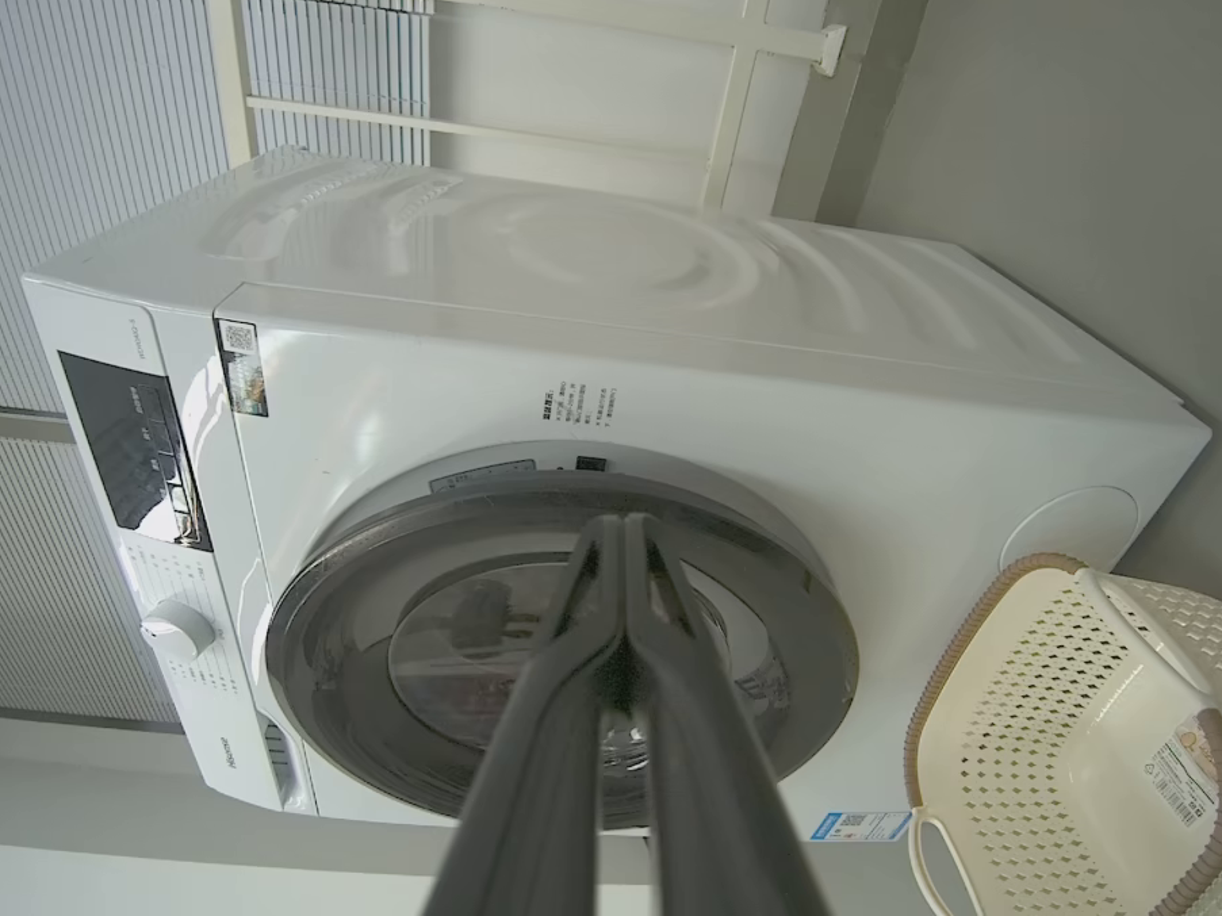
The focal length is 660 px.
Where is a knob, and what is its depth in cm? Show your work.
Pixel: (173, 627)
Endpoints: (152, 607), (198, 653)
Size in the image = √((198 − 152)² + (653 − 607)²) = 65 px
Physical size ≈ 5.4 cm
Distance = focal length × physical size / size in the image = 660 × 5.4 / 65 = 54.8 cm
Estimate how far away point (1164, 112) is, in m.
0.562
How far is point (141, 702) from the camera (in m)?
2.025
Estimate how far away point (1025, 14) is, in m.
0.766
